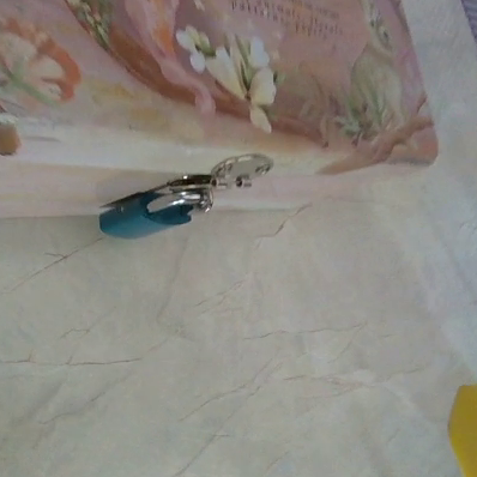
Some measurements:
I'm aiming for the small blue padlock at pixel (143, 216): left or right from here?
left
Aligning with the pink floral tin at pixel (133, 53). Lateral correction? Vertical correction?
left 0.019m and up 0.062m
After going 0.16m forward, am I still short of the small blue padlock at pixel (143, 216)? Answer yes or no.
no
